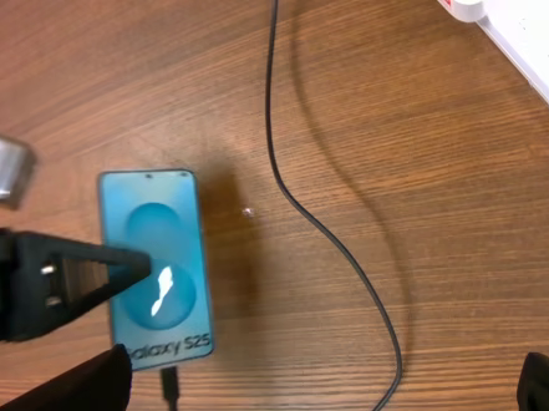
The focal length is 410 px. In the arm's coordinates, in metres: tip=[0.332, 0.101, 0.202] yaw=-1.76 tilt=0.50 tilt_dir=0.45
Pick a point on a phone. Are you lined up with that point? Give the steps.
Phone: pixel (161, 311)
Where the gripper would land: (416, 261)
Offset right in the picture ≈ -0.175 m
Offset up in the picture ≈ -0.039 m
Picture right, in the arm's axes = (cos(yaw), sin(yaw)) = (cos(-1.76), sin(-1.76)) = (-0.188, -0.982)
Picture up, in the arm's axes = (-sin(yaw), cos(yaw)) = (0.982, -0.188)
Move = offset right × picture right + offset up × picture up = -0.175 × (-0.188, -0.982) + (-0.039) × (0.982, -0.188) = (-0.005, 0.179) m
Target = tip + move = (0.332, 0.101) + (-0.005, 0.179) = (0.327, 0.280) m
Distance to move = √((-0.005)² + 0.179²) = 0.179 m
Lined up (within 0.02 m)? 0.179 ≥ 0.02, so no
